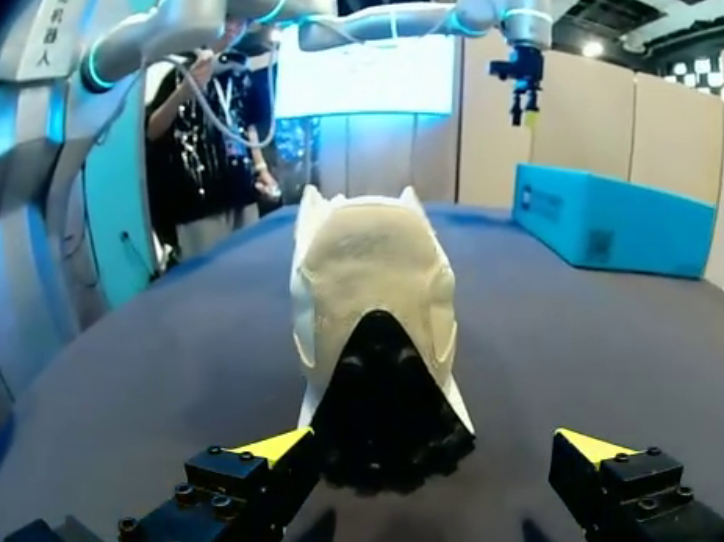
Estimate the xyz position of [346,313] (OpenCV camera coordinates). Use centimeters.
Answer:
(-0.6, 1.5, 11.7)

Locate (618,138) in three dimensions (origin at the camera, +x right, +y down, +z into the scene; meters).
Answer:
(1.816, -1.101, 1.776)

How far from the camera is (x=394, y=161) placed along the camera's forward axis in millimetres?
2050

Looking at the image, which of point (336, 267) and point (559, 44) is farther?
point (559, 44)

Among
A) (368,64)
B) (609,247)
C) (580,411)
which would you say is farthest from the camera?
(368,64)

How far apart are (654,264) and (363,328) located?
0.528m

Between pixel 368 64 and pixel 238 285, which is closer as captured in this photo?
pixel 238 285

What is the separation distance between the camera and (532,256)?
1.481 feet

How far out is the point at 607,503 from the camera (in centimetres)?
4.8

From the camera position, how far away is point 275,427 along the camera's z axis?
0.174 m

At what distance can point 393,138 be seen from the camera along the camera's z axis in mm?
2009

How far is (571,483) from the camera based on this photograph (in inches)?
2.75

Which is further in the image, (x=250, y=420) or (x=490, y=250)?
(x=490, y=250)

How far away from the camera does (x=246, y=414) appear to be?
0.184 m

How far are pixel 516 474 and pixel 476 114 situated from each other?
2.115 m

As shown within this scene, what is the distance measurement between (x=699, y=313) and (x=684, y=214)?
0.192 metres

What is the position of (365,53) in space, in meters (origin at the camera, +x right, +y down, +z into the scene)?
(-0.059, -1.303, 1.673)

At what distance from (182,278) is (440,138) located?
6.003 feet

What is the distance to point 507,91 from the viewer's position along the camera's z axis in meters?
1.841

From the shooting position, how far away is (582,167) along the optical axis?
6.386ft

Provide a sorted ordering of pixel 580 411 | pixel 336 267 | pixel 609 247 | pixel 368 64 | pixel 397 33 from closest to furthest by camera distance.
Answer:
1. pixel 336 267
2. pixel 580 411
3. pixel 609 247
4. pixel 397 33
5. pixel 368 64

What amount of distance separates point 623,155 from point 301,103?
2.289m

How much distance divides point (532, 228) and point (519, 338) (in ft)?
1.383
